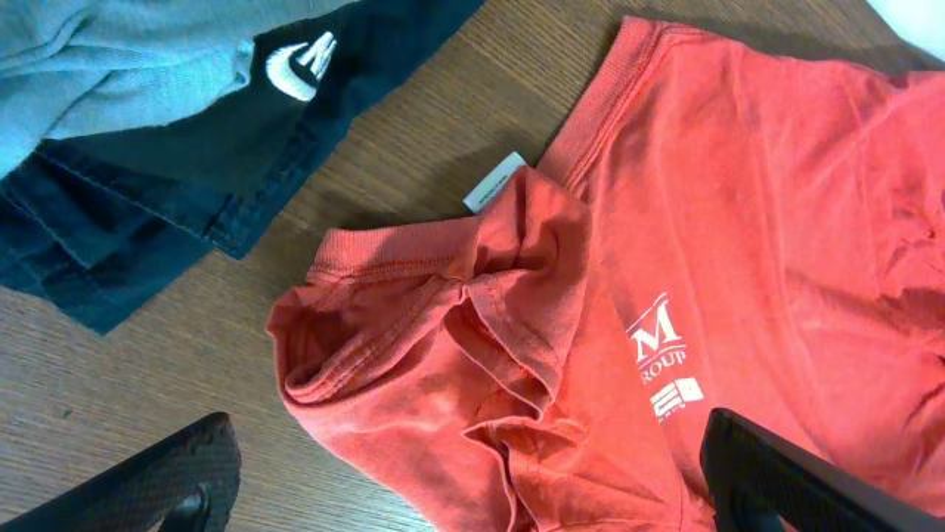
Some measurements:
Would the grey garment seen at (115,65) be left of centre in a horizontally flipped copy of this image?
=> no
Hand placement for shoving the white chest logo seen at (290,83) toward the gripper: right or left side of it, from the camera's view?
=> left
